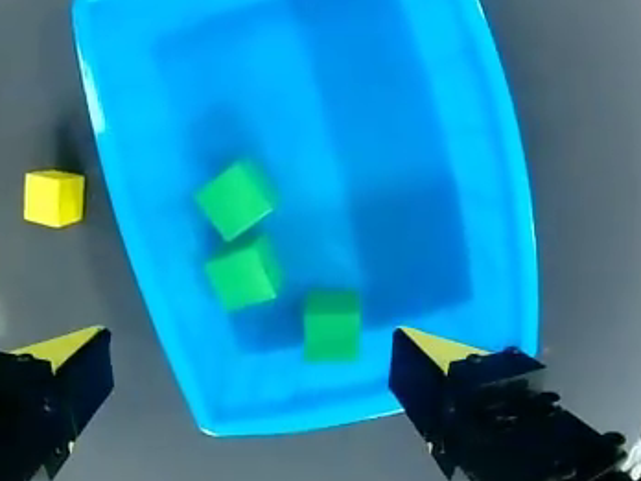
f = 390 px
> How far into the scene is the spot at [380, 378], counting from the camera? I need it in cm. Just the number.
18.7
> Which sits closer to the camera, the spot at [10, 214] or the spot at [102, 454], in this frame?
spot at [10, 214]
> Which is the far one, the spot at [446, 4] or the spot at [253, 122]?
spot at [253, 122]
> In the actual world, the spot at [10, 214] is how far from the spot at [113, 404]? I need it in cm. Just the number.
17.2
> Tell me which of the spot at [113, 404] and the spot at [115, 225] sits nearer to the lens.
spot at [115, 225]
